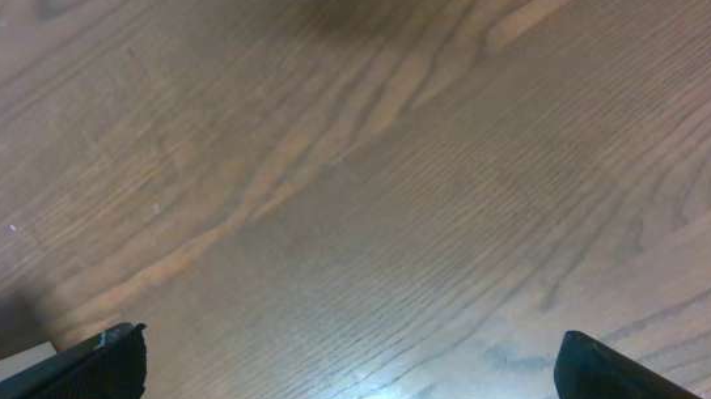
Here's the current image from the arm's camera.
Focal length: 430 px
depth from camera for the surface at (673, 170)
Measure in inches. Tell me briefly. Seen from the camera, the surface at (673, 170) lies at a depth of 12.2in.
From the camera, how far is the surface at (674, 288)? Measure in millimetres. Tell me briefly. The surface at (674, 288) has a depth from the camera of 306mm.
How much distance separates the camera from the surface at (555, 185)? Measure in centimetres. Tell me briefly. From the viewpoint of this photo, the surface at (555, 185) is 31.6cm away.
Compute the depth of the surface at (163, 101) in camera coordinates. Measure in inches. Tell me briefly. Relative to the camera, the surface at (163, 101) sits at a depth of 13.8in.
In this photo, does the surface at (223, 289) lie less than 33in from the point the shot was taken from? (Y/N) Y
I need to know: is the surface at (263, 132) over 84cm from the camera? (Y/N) N
